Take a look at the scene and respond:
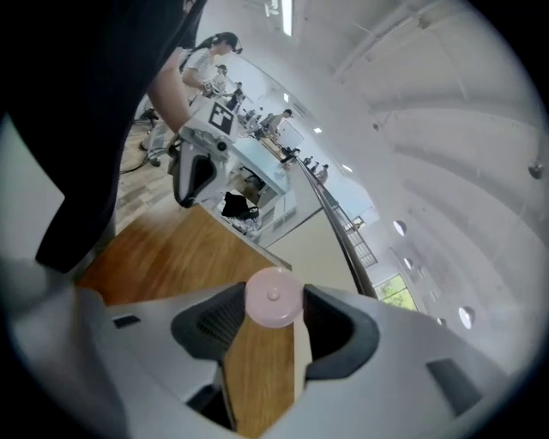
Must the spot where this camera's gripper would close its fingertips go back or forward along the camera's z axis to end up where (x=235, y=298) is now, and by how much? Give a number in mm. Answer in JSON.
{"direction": "back", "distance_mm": 19}

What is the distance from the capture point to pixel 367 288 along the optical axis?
1.079ft

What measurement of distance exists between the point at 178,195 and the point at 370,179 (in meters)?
5.157

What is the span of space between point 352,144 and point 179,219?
4.447 metres

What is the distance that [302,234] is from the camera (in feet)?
2.407

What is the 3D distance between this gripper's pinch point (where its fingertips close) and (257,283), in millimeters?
12

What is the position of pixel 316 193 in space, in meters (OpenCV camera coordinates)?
(0.289, -0.190, 0.912)

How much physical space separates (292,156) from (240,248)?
220.9cm

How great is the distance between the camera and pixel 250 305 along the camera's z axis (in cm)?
10.0

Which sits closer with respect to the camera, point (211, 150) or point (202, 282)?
point (211, 150)

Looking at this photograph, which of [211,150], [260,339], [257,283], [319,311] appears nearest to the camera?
[319,311]

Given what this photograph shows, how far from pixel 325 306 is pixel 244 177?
2.696 meters

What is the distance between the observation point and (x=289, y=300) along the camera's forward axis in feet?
0.338

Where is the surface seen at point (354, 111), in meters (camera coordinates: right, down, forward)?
(2.151, -2.985, 2.605)

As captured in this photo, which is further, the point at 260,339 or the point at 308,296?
the point at 260,339

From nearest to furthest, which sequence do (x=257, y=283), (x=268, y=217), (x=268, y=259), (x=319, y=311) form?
(x=319, y=311)
(x=257, y=283)
(x=268, y=259)
(x=268, y=217)

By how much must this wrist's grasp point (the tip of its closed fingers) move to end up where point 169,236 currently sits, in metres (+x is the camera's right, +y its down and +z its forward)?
(-0.289, -0.006, 0.190)

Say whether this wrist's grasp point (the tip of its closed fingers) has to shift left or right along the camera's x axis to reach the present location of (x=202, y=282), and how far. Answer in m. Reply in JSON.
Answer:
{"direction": "left", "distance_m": 0.188}

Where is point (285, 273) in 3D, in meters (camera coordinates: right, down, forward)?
(0.008, 0.051, 0.115)

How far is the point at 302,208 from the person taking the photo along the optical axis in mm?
930

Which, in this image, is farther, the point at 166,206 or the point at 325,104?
the point at 325,104

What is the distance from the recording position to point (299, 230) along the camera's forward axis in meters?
0.781

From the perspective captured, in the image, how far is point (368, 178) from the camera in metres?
3.797

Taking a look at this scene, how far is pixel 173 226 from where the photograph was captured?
0.320 meters

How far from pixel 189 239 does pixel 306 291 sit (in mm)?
370

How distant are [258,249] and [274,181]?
2.776 feet

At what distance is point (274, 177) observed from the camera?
51.50 inches
